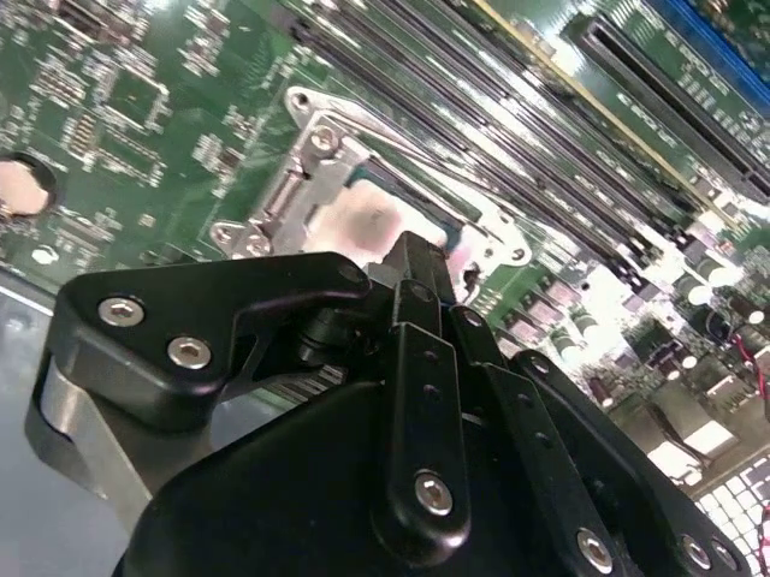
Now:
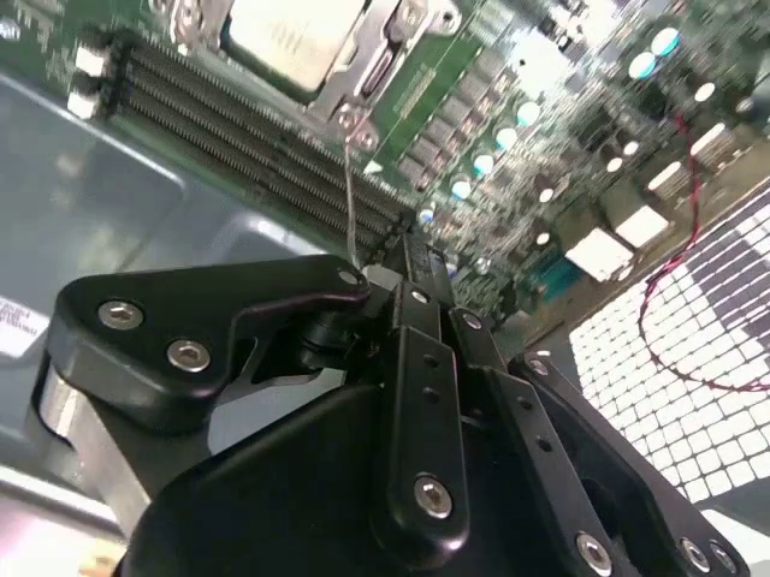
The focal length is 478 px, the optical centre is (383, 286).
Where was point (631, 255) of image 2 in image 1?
[698, 462]
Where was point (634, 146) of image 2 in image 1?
[692, 360]
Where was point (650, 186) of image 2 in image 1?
[708, 395]
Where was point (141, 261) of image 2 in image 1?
hidden
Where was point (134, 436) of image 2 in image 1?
on the gripper
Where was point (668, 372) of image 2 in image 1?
out of view
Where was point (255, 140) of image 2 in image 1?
hidden
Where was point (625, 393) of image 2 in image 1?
out of view
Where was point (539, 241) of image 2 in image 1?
hidden
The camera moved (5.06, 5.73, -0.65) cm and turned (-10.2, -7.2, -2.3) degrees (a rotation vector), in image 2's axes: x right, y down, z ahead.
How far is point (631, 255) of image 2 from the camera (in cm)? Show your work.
Match in image 1: (698, 462)
Lens distortion: small
Corrected for the turn = (698, 462) rotated by (10.2, 7.2, 2.3) degrees = (766, 396)
Disparity in y = 396 − 255 = 141 px
Pixels from centre = 396 − 286 = 110 px
Depth = (focal length × move down − pixels from centre × move ahead) ÷ disparity = (478 × 5.73 − 110 × (-0.65)) ÷ 141 = (2738.94 − (-71.5)) ÷ 141 = 2810.44 ÷ 141 = 19.9 cm
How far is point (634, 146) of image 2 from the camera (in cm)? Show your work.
Match in image 1: (692, 360)
Lens distortion: small
Corrected for the turn = (692, 360) rotated by (10.2, 7.2, 2.3) degrees = (778, 292)
Disparity in y = 292 − 146 = 146 px
Pixels from centre = 292 − 286 = 6 px
Depth = (focal length × move down − pixels from centre × move ahead) ÷ disparity = (478 × 5.73 − 6 × (-0.65)) ÷ 146 = (2738.94 − (-3.9)) ÷ 146 = 2742.84 ÷ 146 = 18.8 cm
